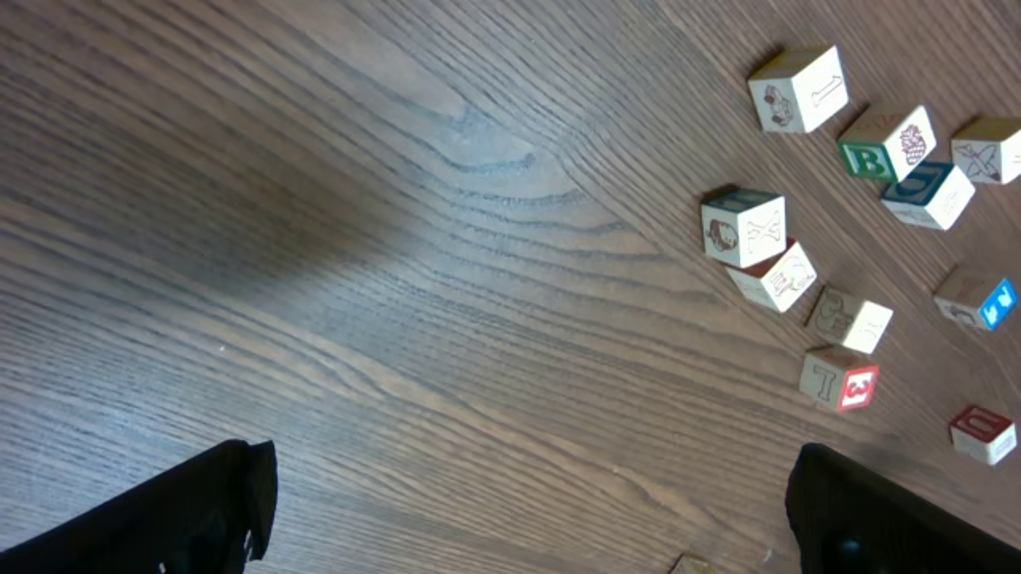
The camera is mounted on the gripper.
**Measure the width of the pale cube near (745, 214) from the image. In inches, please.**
Roughly 1.6 inches.

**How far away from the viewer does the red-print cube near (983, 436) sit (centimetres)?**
Maybe 43.3 centimetres.

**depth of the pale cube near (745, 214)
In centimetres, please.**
26.3 centimetres.

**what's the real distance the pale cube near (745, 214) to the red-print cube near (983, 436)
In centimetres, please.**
roughly 36.4 centimetres

